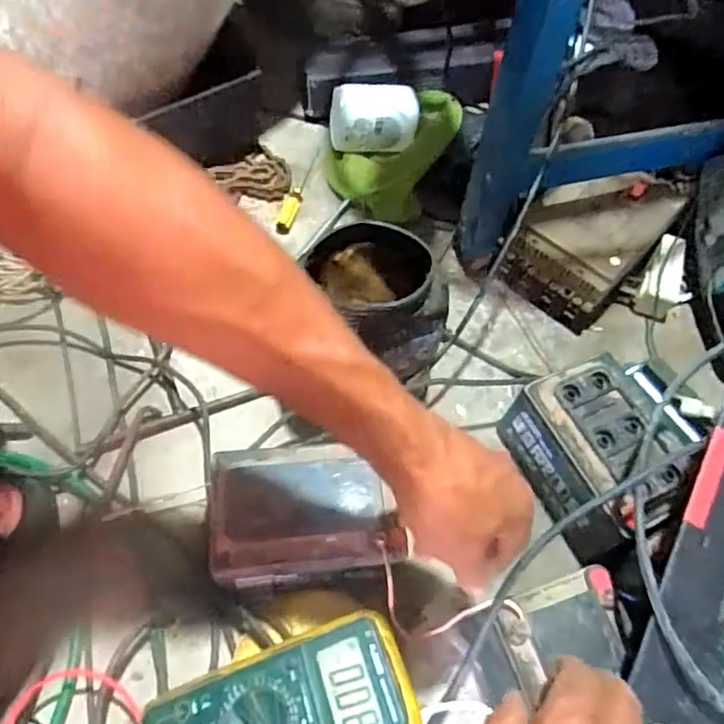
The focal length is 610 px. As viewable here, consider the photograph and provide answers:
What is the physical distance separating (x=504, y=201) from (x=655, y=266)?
0.684 feet

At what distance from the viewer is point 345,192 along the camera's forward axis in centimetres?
77.4

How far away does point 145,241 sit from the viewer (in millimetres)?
251

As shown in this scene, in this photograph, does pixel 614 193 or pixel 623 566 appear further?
pixel 614 193

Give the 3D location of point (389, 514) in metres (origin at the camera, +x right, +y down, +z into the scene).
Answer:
(0.022, 0.119, 0.474)

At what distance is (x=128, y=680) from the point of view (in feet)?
1.61

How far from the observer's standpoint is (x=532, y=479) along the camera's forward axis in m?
0.58

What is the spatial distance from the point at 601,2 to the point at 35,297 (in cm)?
94.5

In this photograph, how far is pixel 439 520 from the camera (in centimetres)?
34.5

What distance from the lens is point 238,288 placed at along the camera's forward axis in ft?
0.89

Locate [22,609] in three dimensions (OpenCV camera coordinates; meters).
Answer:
(-0.286, 0.209, 0.511)

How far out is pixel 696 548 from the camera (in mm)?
416

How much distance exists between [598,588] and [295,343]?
0.32 meters

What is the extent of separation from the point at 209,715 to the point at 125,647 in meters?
0.11

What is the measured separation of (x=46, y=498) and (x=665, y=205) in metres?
0.72

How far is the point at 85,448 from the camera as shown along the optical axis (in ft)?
1.90

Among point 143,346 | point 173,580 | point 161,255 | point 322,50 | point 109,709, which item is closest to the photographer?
point 161,255

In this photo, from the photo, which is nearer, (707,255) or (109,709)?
(109,709)

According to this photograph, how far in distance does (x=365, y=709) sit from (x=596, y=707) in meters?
0.16

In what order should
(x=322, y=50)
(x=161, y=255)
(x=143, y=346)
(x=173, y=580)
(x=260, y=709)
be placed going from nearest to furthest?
(x=161, y=255)
(x=260, y=709)
(x=173, y=580)
(x=143, y=346)
(x=322, y=50)

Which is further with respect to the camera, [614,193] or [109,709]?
[614,193]

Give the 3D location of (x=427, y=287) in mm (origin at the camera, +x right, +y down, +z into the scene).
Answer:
(53, -61, 497)

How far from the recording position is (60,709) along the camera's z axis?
1.530ft
